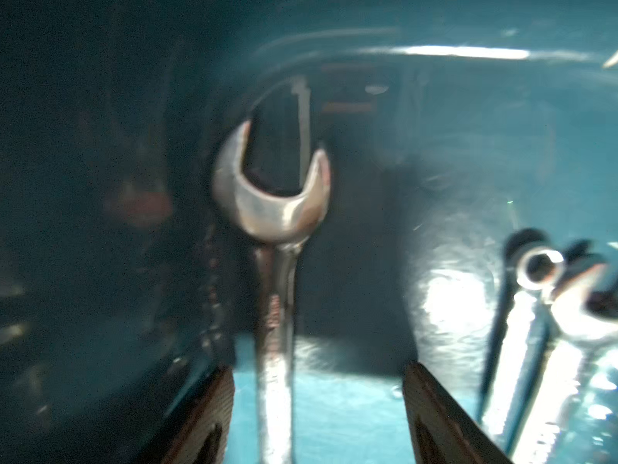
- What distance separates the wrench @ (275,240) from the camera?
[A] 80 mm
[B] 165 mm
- [A]
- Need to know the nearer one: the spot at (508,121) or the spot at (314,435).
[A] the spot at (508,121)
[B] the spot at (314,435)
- [A]
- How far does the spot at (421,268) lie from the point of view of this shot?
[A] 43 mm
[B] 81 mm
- [B]
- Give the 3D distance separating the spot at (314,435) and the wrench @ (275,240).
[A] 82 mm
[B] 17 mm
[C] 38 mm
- [A]
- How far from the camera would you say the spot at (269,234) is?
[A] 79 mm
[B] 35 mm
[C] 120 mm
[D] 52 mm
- [A]
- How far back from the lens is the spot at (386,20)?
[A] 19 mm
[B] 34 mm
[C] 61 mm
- [C]
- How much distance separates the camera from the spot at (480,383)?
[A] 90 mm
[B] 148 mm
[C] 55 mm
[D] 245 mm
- [A]
